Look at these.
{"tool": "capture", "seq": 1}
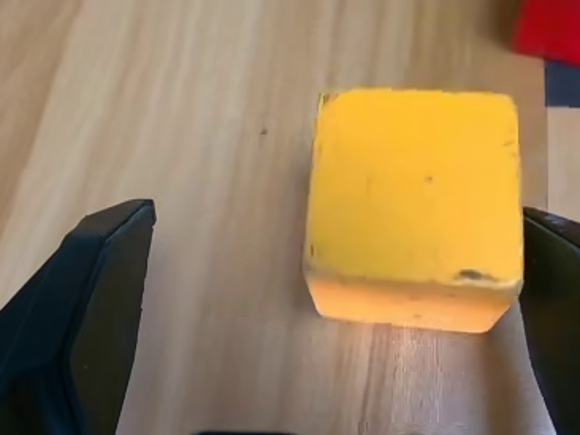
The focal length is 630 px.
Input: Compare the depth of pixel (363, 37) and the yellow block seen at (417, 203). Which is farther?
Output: Pixel (363, 37).
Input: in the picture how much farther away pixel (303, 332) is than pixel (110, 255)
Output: About 5.4 centimeters.
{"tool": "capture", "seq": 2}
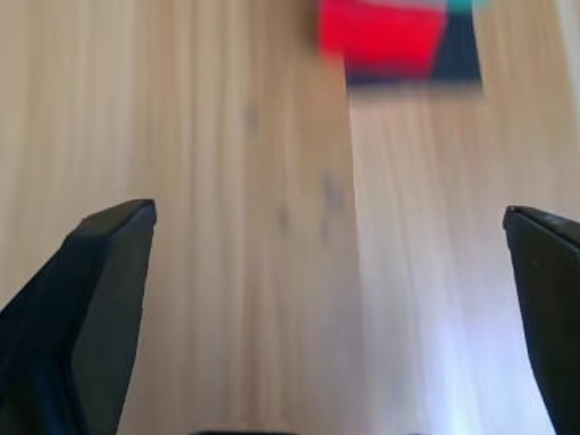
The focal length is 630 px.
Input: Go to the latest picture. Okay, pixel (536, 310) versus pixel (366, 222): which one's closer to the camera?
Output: Pixel (536, 310).
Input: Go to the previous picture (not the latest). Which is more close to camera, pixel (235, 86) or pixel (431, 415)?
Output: Pixel (431, 415).
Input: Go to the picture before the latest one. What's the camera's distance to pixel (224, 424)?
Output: About 14.7 centimeters.
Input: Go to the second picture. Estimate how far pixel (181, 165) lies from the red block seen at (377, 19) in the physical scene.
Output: About 8.3 centimeters.
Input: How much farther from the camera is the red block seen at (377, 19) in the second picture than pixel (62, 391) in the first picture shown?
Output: 12.8 centimeters.
